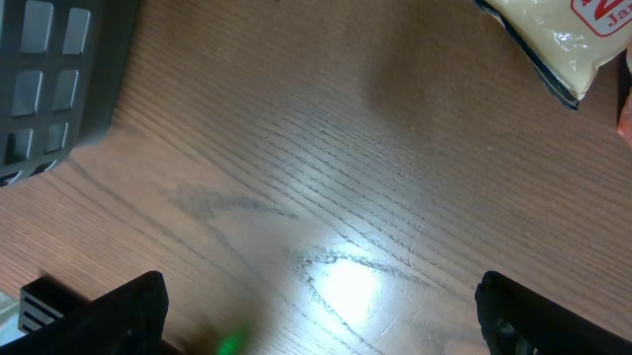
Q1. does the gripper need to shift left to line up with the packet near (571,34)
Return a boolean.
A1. False

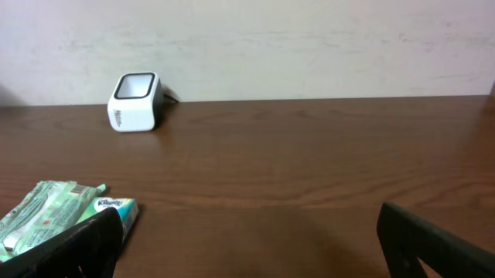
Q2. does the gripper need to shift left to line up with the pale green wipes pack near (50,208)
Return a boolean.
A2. True

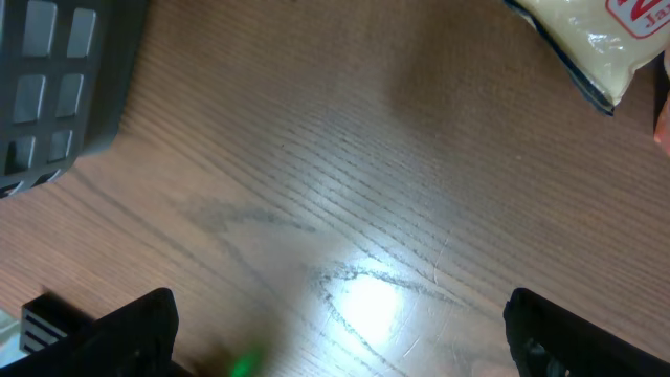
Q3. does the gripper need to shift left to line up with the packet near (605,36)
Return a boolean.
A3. False

